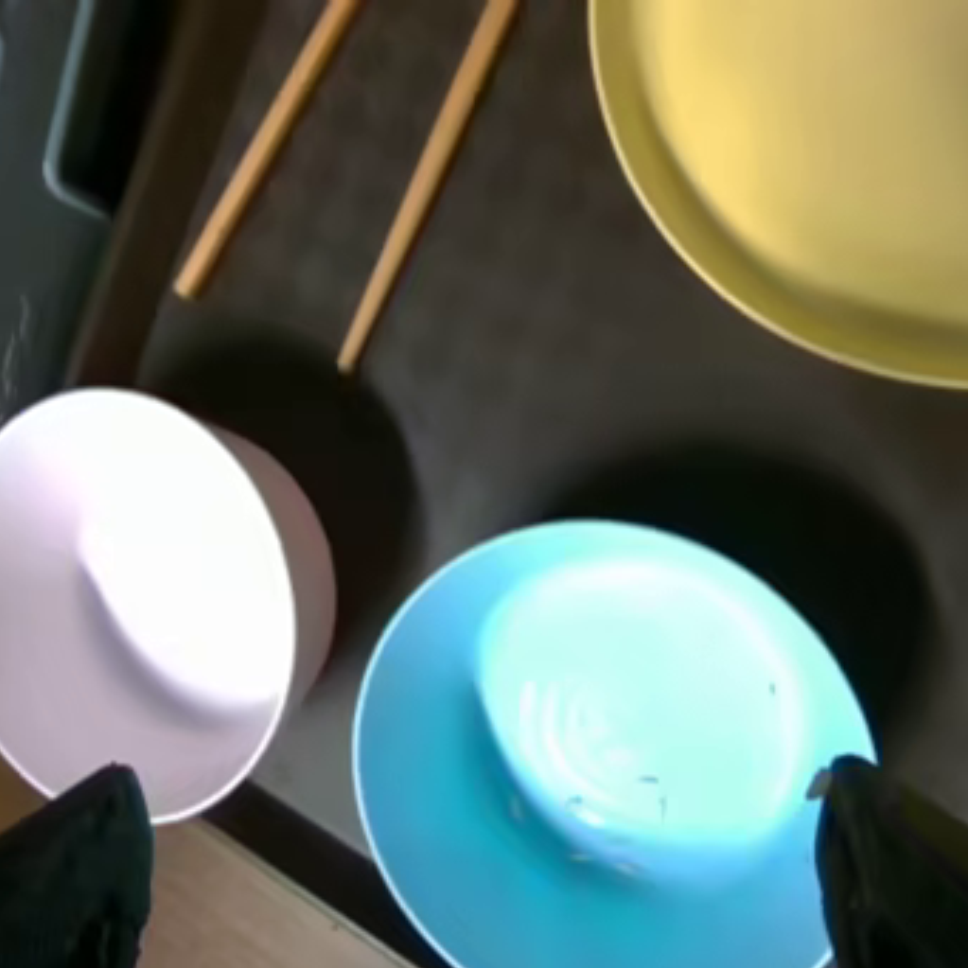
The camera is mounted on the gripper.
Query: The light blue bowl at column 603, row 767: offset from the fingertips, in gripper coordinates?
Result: right: 1.4 in, then down: 3.9 in, then forward: 5.0 in
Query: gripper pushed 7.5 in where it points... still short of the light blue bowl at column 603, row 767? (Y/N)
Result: N
